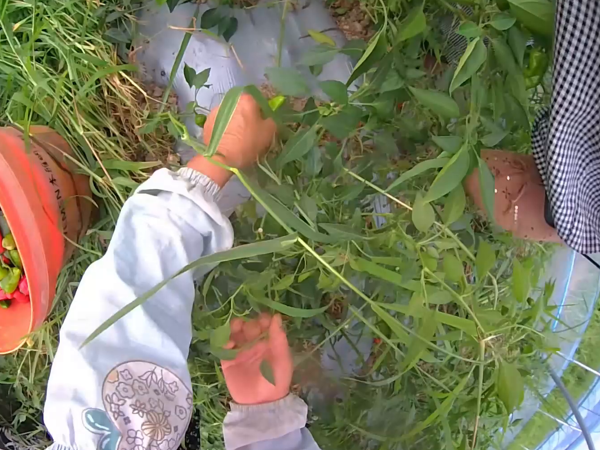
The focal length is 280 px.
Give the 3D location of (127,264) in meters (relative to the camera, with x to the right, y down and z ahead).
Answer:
(-0.130, 0.031, 0.179)

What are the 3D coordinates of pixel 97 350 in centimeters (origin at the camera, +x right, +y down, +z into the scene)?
(-13.1, 8.5, 13.2)

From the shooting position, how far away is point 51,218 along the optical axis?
0.225 meters

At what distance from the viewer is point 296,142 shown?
0.759ft

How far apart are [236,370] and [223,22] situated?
537 mm

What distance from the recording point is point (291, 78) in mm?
197

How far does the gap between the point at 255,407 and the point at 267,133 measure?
1.025ft

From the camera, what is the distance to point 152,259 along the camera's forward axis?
195 mm

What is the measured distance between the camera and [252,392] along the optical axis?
0.265 meters

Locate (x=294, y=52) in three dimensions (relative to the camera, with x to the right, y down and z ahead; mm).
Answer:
(0, -339, 470)

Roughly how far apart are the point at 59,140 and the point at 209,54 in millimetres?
307

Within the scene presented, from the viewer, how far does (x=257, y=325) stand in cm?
29.1

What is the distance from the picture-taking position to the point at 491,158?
0.230 m

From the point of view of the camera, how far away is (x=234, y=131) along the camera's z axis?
0.278 meters

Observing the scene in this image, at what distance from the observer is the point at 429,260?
23.2cm
